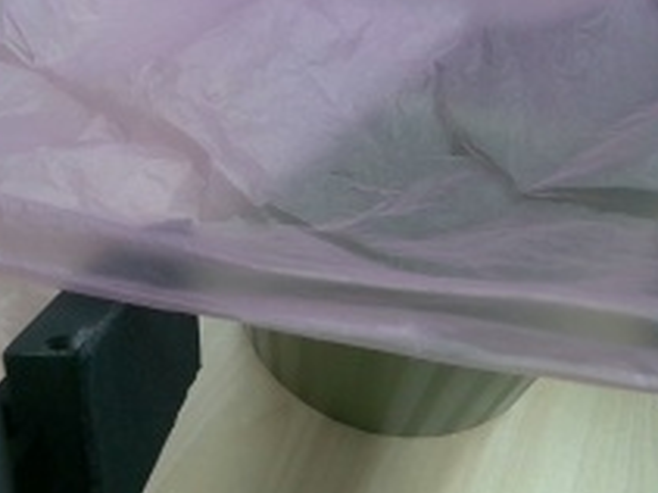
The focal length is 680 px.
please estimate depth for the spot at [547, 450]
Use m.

0.307

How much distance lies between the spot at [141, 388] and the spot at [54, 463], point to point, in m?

0.013

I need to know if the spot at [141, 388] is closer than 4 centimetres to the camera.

no

